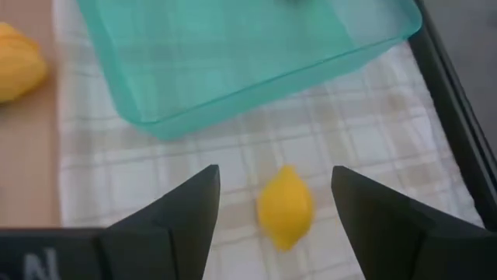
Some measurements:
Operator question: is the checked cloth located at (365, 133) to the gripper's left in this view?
no
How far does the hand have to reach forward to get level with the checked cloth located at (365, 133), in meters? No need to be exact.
about 0.14m
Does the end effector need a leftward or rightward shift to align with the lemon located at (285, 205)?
right
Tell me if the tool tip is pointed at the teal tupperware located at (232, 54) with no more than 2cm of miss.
no
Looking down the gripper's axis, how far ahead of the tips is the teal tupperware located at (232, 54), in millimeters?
about 164mm
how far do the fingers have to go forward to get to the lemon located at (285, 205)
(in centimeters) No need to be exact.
about 5cm
